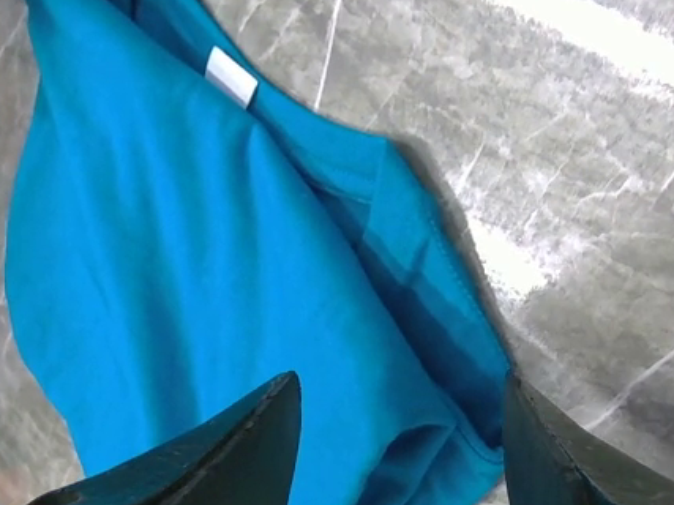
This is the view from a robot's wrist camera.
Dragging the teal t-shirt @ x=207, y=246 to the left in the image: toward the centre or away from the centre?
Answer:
Away from the centre
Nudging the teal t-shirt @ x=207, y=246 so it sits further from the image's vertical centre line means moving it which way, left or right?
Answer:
Left
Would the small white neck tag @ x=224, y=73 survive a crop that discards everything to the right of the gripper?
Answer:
Yes
